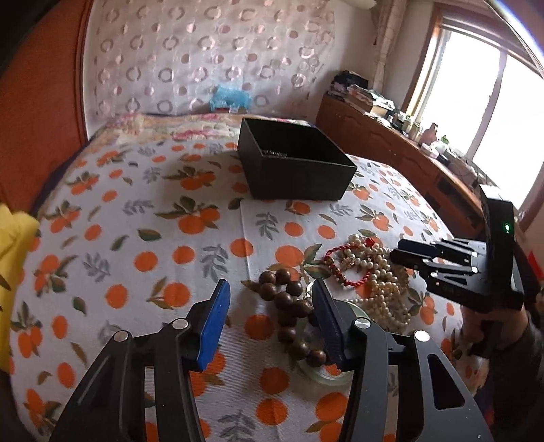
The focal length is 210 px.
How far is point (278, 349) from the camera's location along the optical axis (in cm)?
13.4

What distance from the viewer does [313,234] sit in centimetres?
22.2

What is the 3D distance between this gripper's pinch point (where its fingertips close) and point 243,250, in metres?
0.064

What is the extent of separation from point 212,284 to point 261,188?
0.119 m

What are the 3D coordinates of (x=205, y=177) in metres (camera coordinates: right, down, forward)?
(-0.082, -0.067, 0.247)

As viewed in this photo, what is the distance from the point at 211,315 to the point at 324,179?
0.206 m

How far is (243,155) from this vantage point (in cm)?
27.2

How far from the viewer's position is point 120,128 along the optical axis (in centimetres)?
83.6

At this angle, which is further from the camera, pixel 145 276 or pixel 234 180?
pixel 234 180

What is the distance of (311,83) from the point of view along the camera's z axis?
1733 millimetres

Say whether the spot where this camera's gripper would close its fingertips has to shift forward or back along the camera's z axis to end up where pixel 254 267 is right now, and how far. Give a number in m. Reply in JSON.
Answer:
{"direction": "forward", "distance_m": 0.047}

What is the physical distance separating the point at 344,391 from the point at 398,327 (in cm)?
8.6

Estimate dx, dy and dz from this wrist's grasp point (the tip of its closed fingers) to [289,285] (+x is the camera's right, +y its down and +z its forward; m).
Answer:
(0.014, 0.008, 0.031)

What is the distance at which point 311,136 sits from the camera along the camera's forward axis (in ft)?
1.046

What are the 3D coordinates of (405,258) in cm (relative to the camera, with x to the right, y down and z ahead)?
(15.3, 3.1, 20.2)

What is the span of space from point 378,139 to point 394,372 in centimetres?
168.6

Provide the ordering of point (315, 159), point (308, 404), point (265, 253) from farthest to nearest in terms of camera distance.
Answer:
point (315, 159) → point (265, 253) → point (308, 404)

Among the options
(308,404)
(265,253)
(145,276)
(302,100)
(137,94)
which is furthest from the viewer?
(302,100)

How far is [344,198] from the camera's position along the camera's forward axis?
0.951ft

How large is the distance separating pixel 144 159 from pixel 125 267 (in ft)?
0.592

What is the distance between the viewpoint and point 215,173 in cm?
25.8

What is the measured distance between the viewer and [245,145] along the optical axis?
10.21 inches

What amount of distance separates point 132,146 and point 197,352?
1.119ft

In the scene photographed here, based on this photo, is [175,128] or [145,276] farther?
[175,128]

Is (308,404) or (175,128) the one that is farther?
(175,128)

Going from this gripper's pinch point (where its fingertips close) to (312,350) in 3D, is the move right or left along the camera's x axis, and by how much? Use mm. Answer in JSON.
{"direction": "right", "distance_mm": 28}

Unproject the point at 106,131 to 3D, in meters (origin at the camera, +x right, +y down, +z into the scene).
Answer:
(-0.914, -0.550, 0.785)
